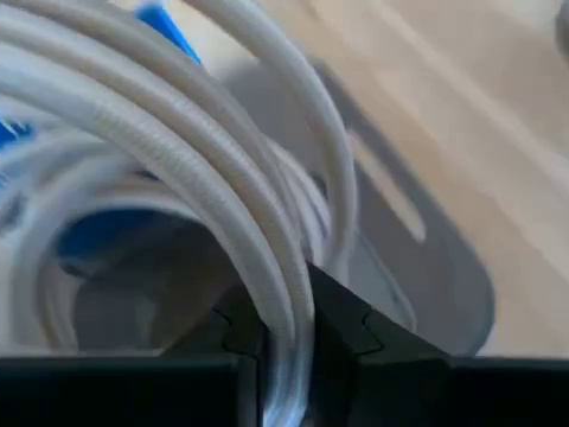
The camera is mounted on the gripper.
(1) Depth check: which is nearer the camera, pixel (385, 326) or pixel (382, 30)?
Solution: Pixel (385, 326)
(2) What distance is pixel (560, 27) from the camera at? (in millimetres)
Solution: Approximately 249mm
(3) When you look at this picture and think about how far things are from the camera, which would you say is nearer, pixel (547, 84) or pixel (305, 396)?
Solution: Pixel (305, 396)
